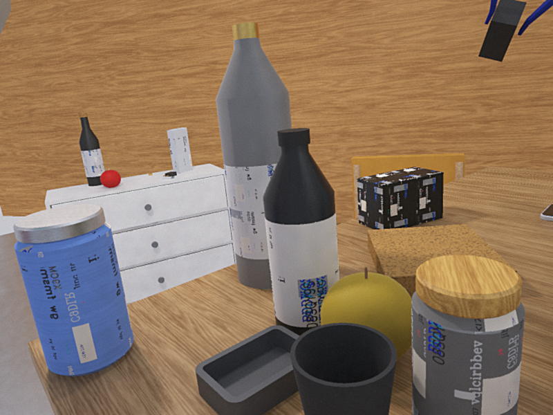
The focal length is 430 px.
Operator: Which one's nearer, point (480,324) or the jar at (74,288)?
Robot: point (480,324)
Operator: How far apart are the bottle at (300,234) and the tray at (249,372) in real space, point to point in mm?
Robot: roughly 129mm
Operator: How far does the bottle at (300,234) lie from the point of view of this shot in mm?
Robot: roughly 388mm
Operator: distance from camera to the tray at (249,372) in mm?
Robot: roughly 376mm
